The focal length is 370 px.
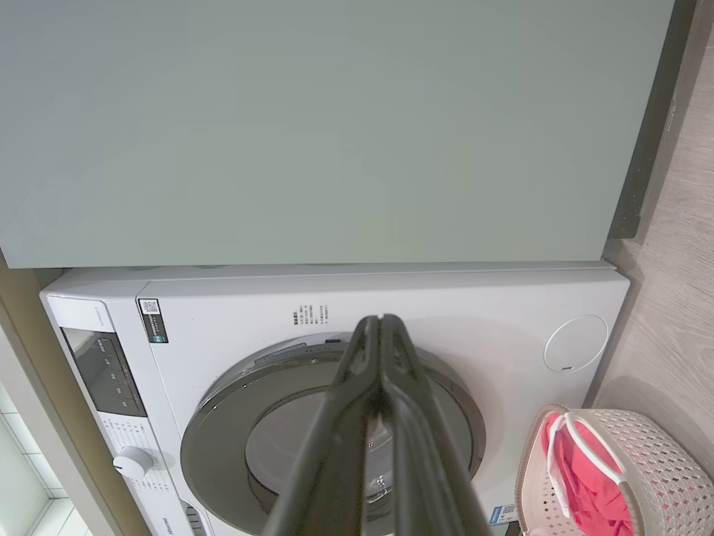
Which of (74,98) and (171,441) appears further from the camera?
(171,441)

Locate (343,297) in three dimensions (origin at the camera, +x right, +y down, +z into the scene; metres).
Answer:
(-0.017, 0.041, 0.499)

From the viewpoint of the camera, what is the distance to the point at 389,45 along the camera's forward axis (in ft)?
1.345

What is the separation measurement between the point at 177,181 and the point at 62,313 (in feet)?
0.835

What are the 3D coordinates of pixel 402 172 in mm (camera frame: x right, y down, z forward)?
(57, -117, 458)

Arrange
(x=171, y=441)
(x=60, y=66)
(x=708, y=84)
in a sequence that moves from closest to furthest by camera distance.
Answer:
(x=60, y=66)
(x=708, y=84)
(x=171, y=441)

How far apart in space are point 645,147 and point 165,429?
832 millimetres

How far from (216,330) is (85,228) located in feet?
0.641

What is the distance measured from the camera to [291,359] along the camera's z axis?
1.623 feet

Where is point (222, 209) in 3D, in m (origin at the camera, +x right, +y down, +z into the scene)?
(-0.163, -0.070, 0.459)

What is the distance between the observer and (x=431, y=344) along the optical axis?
1.777 feet

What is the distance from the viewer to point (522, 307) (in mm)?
533

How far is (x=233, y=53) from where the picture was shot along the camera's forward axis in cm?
40.2

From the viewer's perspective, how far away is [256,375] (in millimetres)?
497

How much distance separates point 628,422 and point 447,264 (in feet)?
1.164

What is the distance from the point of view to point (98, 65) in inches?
15.53

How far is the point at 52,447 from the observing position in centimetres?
56.1

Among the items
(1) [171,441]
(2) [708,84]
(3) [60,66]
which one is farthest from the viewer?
(1) [171,441]

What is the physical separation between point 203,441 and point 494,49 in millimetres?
642

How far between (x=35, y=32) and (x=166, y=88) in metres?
0.130

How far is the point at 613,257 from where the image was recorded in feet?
2.014

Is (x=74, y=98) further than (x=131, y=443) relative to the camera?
No

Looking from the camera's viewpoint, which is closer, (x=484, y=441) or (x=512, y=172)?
(x=512, y=172)
